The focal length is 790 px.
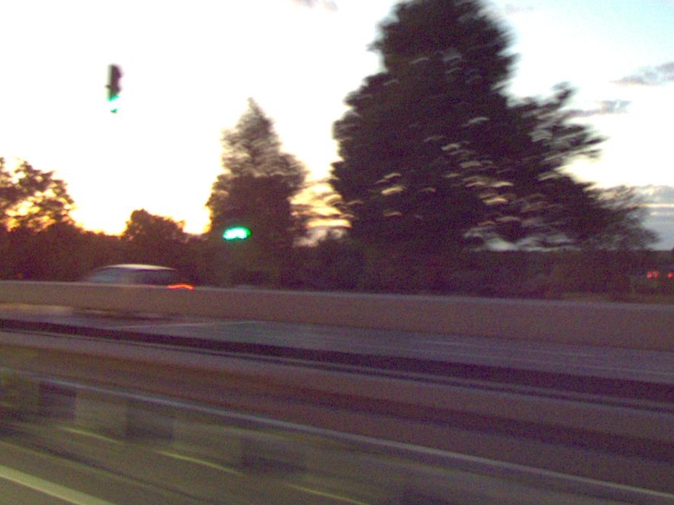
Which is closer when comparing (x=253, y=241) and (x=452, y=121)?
(x=452, y=121)

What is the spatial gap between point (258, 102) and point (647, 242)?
53478 mm

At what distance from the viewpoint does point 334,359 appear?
1203 cm

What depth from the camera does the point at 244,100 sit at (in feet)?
103

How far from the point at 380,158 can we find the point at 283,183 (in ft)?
16.2

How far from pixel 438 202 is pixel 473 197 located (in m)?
1.15

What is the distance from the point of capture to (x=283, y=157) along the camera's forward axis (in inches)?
1162

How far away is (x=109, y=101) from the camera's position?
2077cm

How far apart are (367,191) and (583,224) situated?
7160 mm

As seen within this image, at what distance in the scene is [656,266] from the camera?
71.2 meters

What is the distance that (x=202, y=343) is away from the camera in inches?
578

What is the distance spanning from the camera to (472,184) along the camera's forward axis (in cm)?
2602

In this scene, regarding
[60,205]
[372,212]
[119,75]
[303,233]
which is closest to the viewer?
[119,75]

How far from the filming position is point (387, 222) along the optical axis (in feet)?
80.9

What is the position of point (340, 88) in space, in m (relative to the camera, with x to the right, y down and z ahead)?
(0.15, -6.03, 29.81)

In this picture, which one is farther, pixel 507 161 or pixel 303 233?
pixel 303 233

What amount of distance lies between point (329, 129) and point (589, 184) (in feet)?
34.1

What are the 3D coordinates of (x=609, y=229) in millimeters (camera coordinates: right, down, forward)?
(9799, -790, 28043)

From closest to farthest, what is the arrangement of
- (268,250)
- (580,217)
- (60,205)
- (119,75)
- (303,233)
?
(119,75)
(580,217)
(303,233)
(268,250)
(60,205)

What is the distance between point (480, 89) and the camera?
27.5 m

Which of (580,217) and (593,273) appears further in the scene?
(593,273)

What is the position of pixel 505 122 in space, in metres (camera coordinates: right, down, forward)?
(6.14, -4.58, 28.37)

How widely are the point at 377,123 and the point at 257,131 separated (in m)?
6.27
